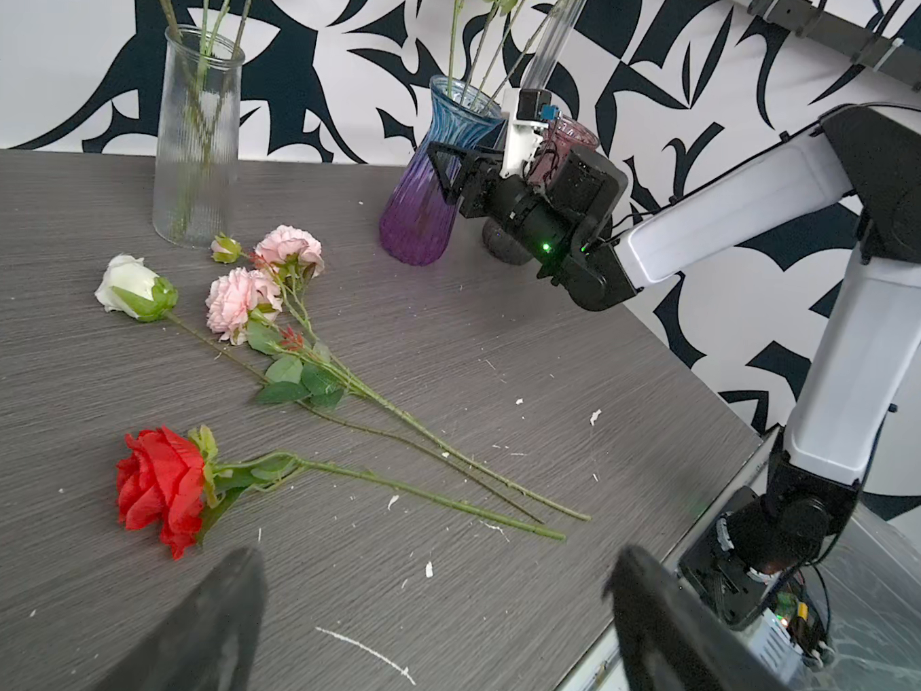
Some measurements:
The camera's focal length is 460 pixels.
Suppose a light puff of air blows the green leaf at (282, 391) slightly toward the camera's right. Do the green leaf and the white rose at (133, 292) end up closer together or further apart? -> Further apart.
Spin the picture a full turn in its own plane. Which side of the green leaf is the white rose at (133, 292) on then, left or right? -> Left.
